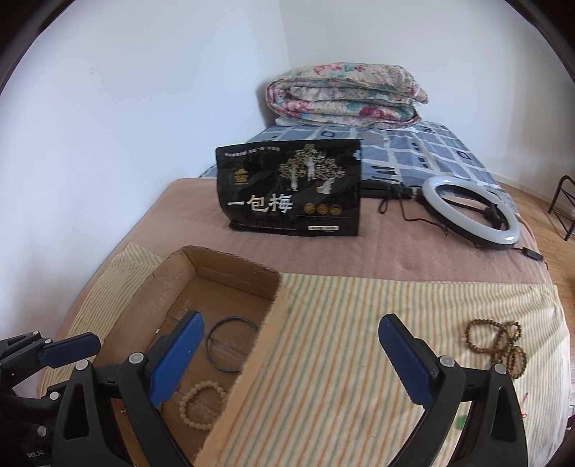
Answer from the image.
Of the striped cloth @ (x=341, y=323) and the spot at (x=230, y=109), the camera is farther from the spot at (x=230, y=109).
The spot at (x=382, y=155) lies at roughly 61.9 centimetres from the camera.
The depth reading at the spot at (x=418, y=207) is 38.0 centimetres.
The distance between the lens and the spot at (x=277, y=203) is 34.6 centimetres.
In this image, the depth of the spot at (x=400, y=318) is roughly 23.3 centimetres.
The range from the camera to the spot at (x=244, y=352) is 22.7 centimetres.
